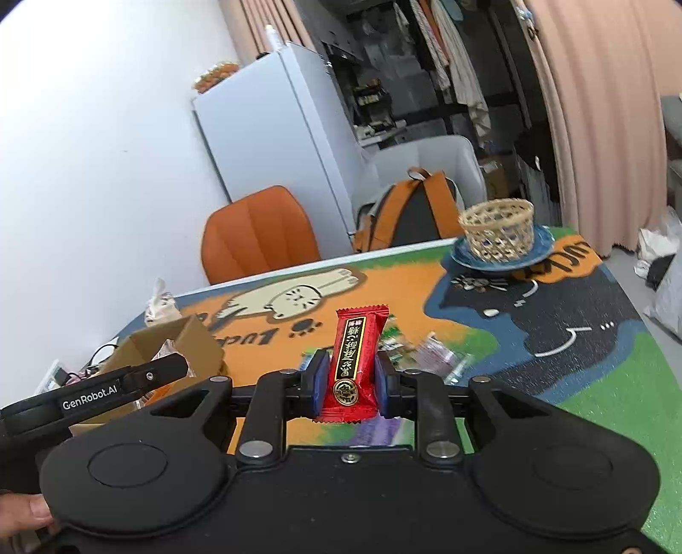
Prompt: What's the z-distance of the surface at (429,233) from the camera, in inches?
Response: About 31.5 inches.

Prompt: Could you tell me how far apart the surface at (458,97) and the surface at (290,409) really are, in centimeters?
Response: About 259.8 centimeters.

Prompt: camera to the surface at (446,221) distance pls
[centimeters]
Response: About 78.0 centimeters.

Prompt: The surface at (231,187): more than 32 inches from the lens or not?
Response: Yes.

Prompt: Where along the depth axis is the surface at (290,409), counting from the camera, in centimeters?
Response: About 9.3 centimeters.

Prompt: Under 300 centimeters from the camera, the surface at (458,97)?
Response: Yes.

